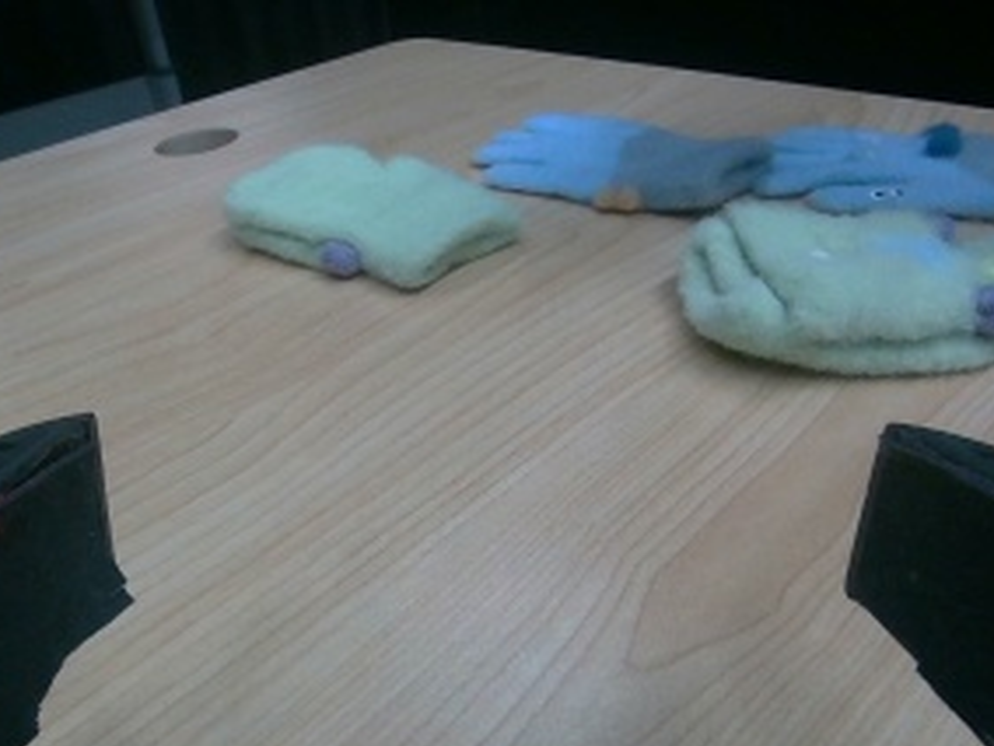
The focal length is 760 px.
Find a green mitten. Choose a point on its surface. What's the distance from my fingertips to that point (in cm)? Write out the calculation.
Where the fingertips would meet: at (474, 471), depth ≈ 11.4 cm
Green mitten: at (344, 211), depth ≈ 29.0 cm
Ahead = object depth − fingertip depth = 29.0 − 11.4 = 17.6 cm
Right of the fingertips ≈ -3.4 cm
Down from the fingertips ≈ -8.7 cm
Total distance = √(ahead² + right² + down²) = √(17.6² + (-3.4)² + (-8.7)²) = 19.9 cm
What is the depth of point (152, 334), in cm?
26.7
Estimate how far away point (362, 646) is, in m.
0.154
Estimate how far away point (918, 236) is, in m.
0.217
